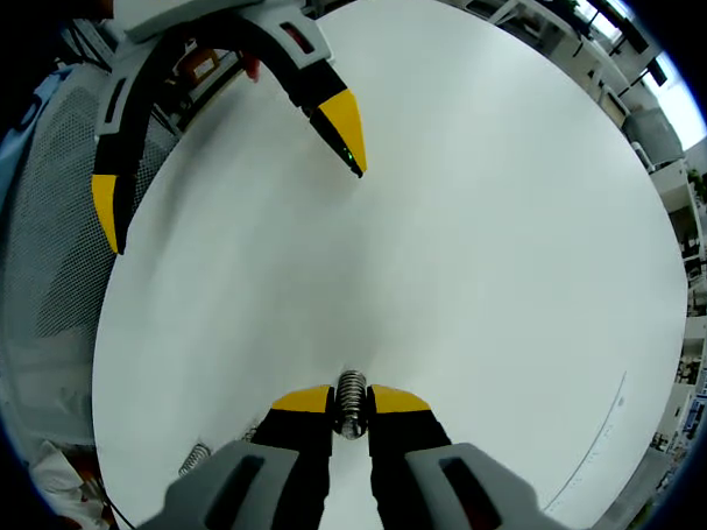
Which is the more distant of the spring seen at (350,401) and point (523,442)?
point (523,442)
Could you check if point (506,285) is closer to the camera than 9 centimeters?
no
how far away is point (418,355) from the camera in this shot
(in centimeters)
15.1 centimeters
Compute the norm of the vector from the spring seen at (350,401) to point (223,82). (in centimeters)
170.8 centimeters
